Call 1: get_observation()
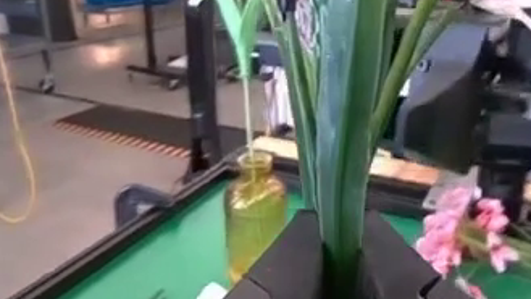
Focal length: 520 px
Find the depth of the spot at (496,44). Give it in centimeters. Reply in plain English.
The distance from the camera to the spot at (496,44) is 20.0 cm.

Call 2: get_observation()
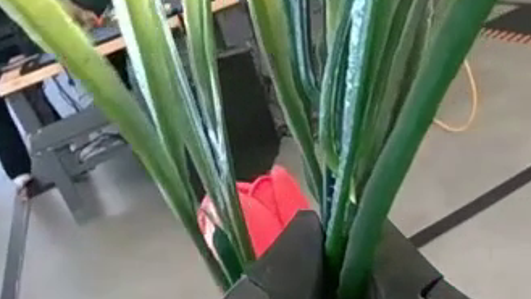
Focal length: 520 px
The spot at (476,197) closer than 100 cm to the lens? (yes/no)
No.

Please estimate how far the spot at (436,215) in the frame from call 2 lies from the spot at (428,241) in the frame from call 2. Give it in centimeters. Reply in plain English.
The spot at (436,215) in the frame from call 2 and the spot at (428,241) in the frame from call 2 are 13.8 cm apart.

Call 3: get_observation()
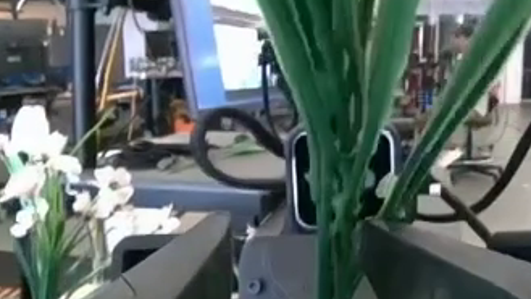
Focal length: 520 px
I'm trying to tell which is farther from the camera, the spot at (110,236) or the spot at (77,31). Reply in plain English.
Of the spot at (110,236) and the spot at (77,31), the more remote from the camera is the spot at (77,31).

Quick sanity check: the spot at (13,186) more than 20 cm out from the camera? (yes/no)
Yes.

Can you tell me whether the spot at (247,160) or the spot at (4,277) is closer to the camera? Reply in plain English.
Of the spot at (247,160) and the spot at (4,277), the shallower in depth is the spot at (247,160).

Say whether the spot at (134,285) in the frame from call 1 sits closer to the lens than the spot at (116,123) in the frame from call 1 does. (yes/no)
Yes.

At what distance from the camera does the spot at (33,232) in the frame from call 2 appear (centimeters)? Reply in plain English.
The depth of the spot at (33,232) in the frame from call 2 is 294.4 cm.

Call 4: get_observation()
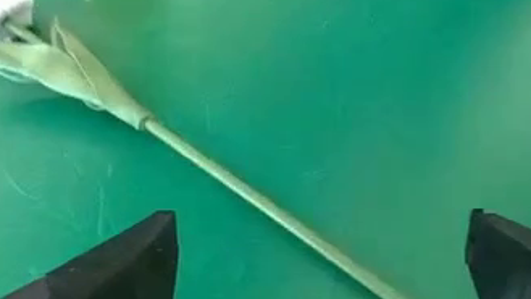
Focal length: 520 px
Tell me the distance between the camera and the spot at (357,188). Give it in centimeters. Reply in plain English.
The estimated depth of the spot at (357,188) from the camera is 19.2 cm.

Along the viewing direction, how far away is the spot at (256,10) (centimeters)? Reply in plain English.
From where the picture was taken, the spot at (256,10) is about 25.9 cm away.

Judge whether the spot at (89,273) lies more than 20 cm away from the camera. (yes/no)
No.

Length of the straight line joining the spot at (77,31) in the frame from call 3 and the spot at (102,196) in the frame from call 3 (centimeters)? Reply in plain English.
The 3D distance between the spot at (77,31) in the frame from call 3 and the spot at (102,196) in the frame from call 3 comes to 74.1 cm.

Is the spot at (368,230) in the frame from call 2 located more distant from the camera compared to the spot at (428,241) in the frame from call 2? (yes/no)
No.

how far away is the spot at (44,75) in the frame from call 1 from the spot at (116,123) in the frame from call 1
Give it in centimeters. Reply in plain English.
The distance separating the spot at (116,123) in the frame from call 1 and the spot at (44,75) in the frame from call 1 is roughly 128.4 cm.

